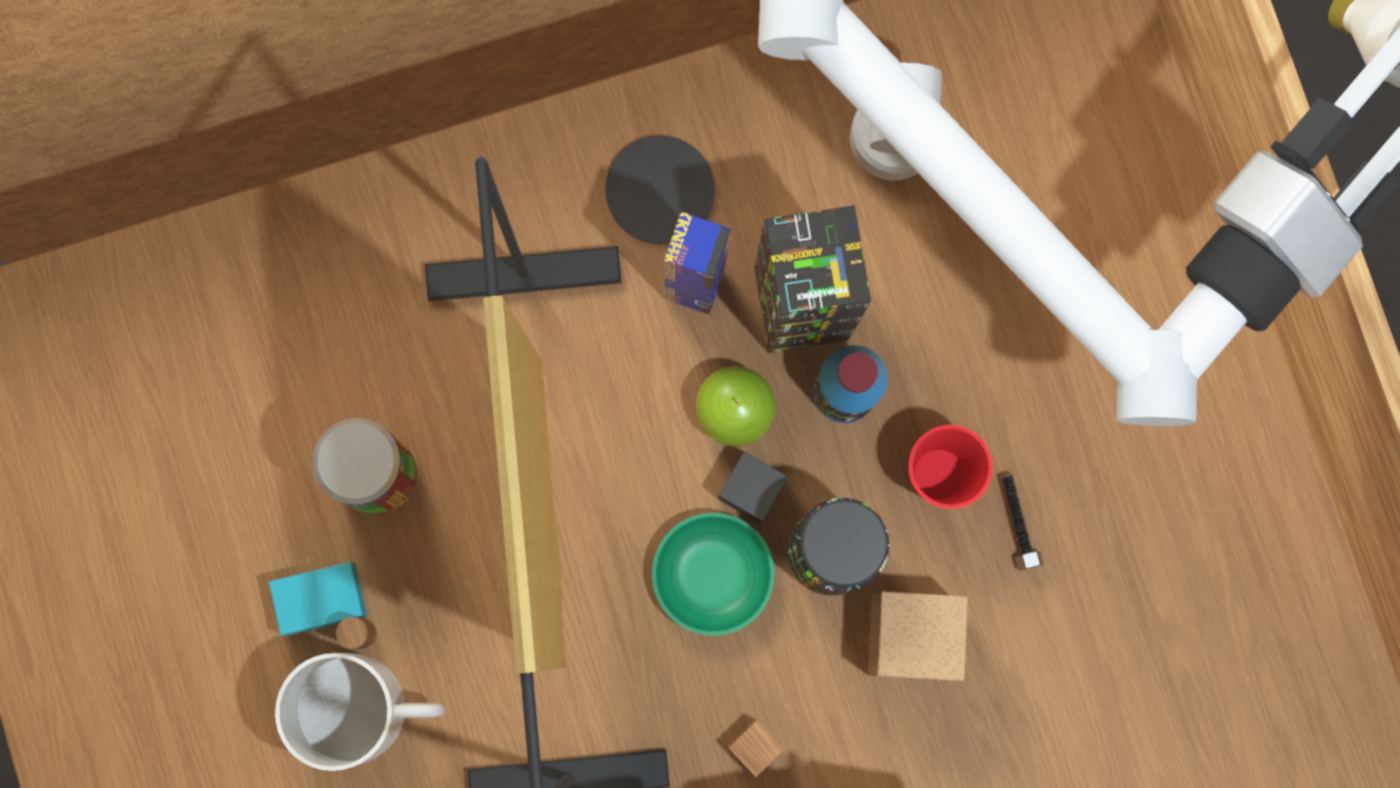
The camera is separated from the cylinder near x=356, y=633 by five feet.
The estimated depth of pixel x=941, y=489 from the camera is six feet.
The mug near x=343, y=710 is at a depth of six feet.
